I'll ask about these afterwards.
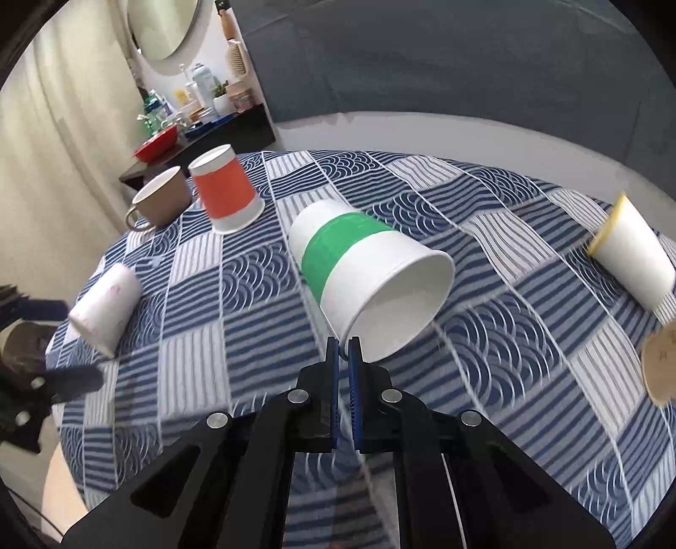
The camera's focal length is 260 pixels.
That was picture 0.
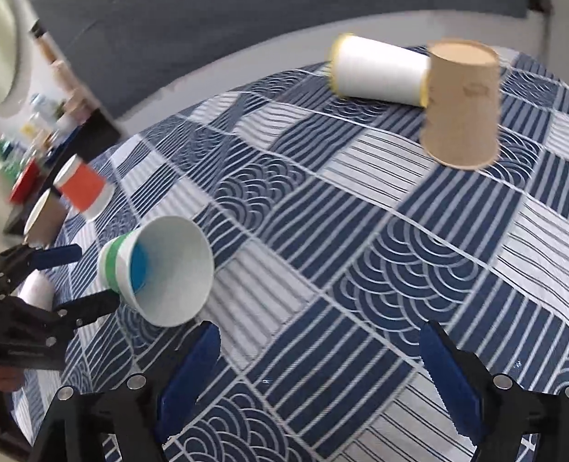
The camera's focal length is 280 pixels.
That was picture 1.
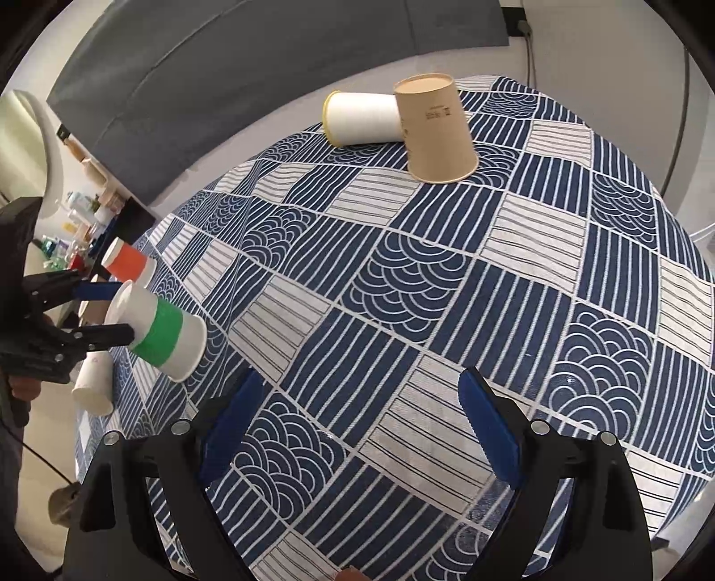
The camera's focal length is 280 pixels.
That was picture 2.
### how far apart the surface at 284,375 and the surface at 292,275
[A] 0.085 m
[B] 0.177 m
A

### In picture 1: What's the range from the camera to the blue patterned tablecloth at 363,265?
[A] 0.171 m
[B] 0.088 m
A

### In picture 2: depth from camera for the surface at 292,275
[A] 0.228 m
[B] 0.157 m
A

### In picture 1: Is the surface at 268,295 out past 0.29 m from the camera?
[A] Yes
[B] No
B

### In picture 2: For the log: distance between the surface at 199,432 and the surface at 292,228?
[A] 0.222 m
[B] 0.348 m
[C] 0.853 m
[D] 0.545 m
A

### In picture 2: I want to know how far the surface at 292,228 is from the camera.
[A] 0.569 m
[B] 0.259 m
B

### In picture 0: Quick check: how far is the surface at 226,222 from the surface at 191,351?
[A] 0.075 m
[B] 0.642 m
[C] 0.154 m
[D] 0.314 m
C

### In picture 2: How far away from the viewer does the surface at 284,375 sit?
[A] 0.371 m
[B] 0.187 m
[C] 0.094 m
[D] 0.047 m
B

